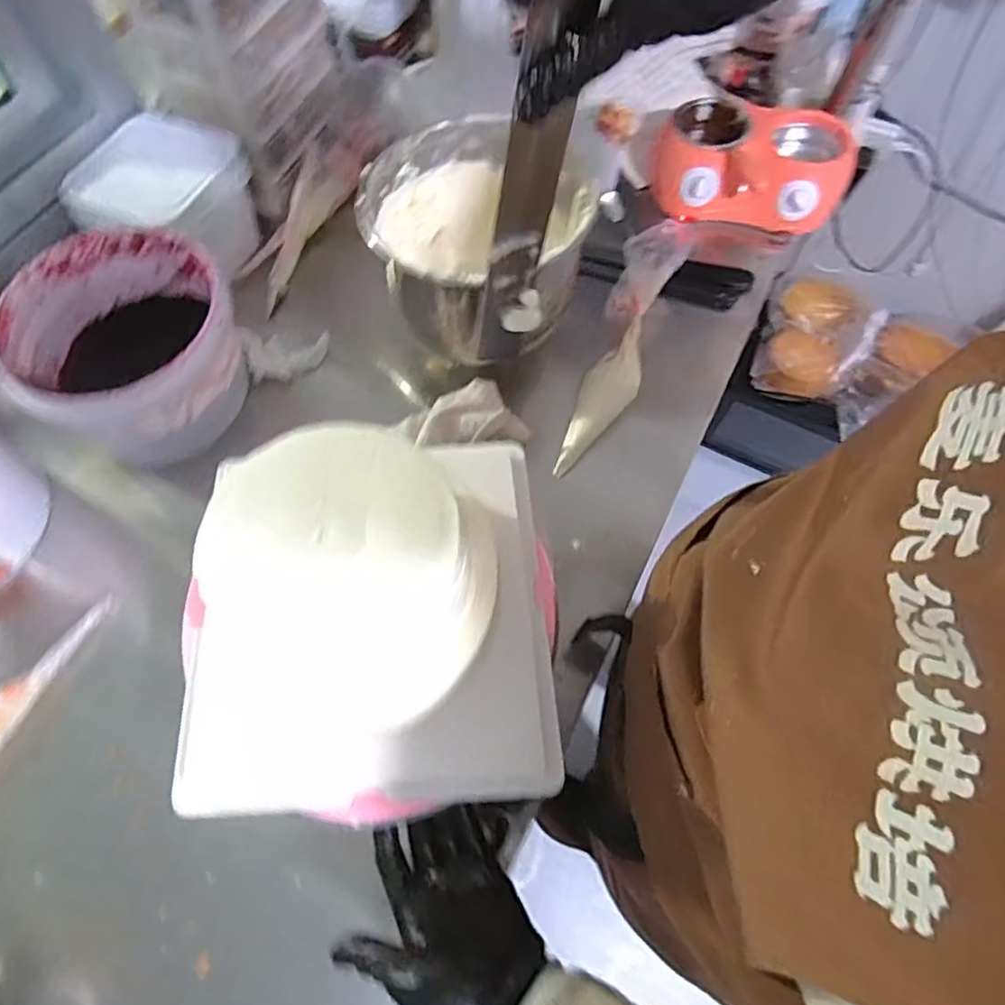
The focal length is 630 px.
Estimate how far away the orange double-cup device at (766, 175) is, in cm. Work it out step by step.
Opposite edges: (649, 152), (852, 181)
Physical size ≈ 27.1 cm
Size in pixels = √((852 - 649)² + (181 - 152)²) = 205 px
Depth = focal length × physical size / size in pixels = 630 × 27.1 / 205 = 83.3 cm
